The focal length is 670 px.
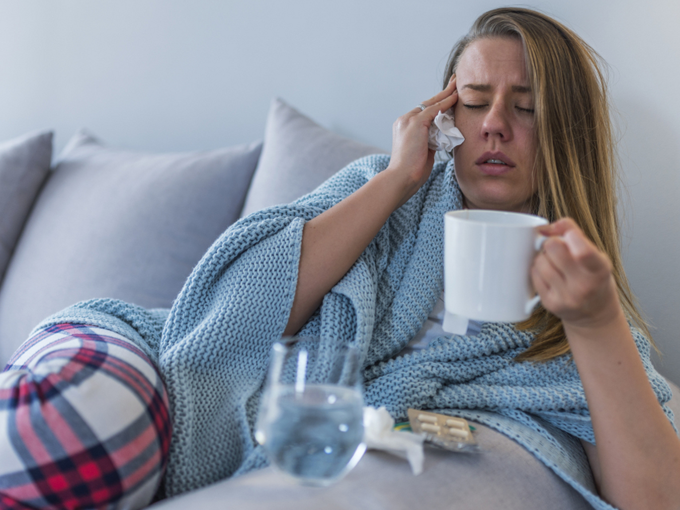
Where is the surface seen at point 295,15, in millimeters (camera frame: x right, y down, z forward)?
(-110, -587, 1625)

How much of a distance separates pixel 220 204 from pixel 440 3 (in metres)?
0.63

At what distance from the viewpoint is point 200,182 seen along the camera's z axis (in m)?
1.42

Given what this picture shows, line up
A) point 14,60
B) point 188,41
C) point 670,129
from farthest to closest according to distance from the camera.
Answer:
point 14,60 → point 188,41 → point 670,129

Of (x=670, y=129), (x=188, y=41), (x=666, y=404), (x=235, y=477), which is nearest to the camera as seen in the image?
(x=235, y=477)

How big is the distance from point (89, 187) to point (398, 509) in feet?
3.73

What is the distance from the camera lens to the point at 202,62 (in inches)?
69.6

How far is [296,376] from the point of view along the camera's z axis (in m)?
0.56

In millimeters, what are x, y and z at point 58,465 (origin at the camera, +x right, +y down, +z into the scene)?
(-275, 205, 638)

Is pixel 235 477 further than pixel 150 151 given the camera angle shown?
No

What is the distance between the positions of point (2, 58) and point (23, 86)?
0.14 m

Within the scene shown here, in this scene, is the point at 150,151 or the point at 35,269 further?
the point at 150,151

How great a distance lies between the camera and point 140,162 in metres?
1.50

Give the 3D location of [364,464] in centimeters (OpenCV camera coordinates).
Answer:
(2, 21, 67)

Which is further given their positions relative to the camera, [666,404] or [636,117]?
[636,117]

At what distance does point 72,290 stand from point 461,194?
807 millimetres

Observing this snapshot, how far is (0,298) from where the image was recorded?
4.82ft

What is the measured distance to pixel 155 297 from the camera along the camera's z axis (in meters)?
1.33

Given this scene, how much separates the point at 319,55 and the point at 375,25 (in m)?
0.17

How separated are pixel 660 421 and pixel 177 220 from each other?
3.19 ft

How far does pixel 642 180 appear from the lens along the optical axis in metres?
1.23

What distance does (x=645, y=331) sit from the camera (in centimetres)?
112

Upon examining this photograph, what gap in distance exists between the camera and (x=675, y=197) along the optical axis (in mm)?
1193
